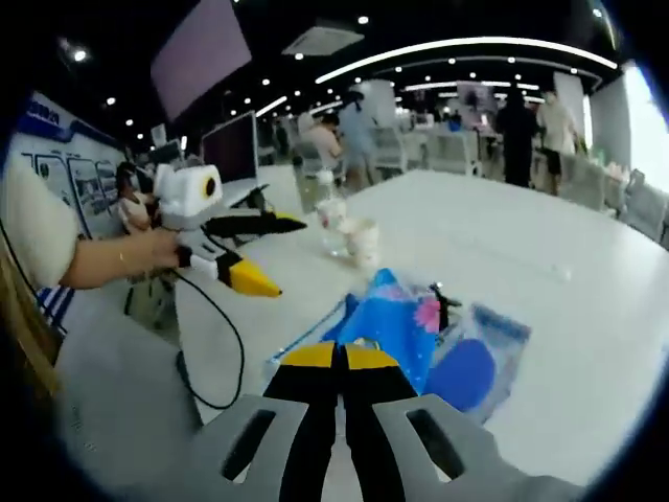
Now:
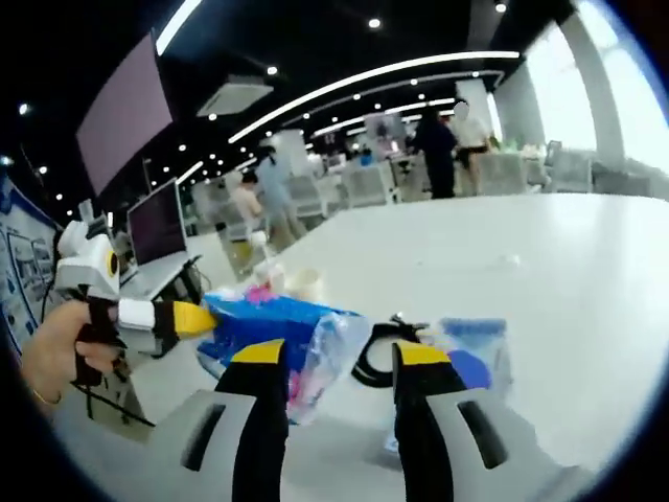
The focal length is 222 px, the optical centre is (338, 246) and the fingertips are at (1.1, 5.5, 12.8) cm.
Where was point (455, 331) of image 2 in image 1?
[481, 319]
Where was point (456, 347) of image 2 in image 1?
[476, 336]
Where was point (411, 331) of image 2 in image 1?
[444, 304]
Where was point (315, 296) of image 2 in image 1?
[367, 240]
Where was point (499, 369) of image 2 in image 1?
[504, 375]
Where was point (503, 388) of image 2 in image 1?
[498, 397]
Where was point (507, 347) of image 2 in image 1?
[520, 358]
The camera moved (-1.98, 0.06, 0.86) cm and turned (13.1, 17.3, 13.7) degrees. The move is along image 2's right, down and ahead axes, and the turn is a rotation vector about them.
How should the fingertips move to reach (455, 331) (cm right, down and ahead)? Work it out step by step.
In image 1: (481, 319)
Lens distortion: too large to triangulate
Depth by eye ≈ 25.9 cm
Right of the camera ≈ 16.0 cm
Down from the camera ≈ 11.6 cm
Offset = (right, down, depth) - fingertips = (16.0, 11.6, 25.9) - (1.1, 5.5, 12.8) = (14.9, 6.1, 13.1) cm
Between the fingers? no
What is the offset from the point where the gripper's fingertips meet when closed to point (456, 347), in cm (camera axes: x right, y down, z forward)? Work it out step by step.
In image 1: (476, 336)
Lens distortion: too large to triangulate
Depth by eye ≈ 24.0 cm
Right of the camera ≈ 15.4 cm
Down from the camera ≈ 13.3 cm
Offset = (right, down, depth) - fingertips = (15.4, 13.3, 24.0) - (1.1, 5.5, 12.8) = (14.3, 7.8, 11.2) cm
Between the fingers? no
